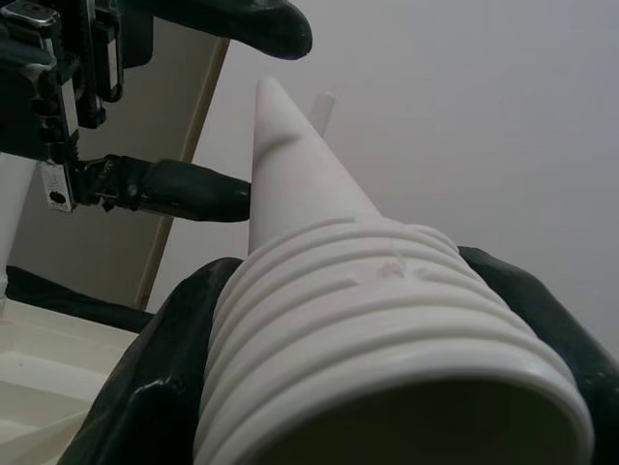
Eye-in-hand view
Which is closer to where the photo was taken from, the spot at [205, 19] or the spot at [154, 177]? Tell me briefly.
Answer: the spot at [205, 19]
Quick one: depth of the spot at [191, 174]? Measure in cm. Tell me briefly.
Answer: Close to 18.9 cm.
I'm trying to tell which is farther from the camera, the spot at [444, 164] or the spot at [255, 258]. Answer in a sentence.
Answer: The spot at [444, 164] is more distant.
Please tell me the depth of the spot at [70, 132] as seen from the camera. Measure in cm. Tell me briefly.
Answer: 14.1 cm or so.
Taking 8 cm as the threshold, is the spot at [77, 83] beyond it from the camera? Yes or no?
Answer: yes
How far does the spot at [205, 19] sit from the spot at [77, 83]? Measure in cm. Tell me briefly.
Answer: Roughly 5.2 cm.
